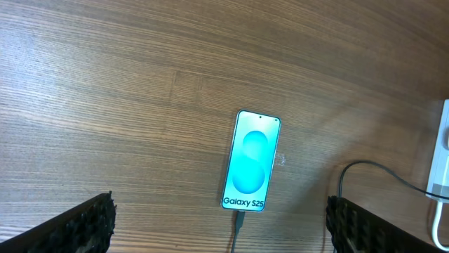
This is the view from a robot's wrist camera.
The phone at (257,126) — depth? 34.0 cm
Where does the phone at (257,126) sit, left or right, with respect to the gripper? right
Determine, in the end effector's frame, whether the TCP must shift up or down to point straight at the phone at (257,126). down
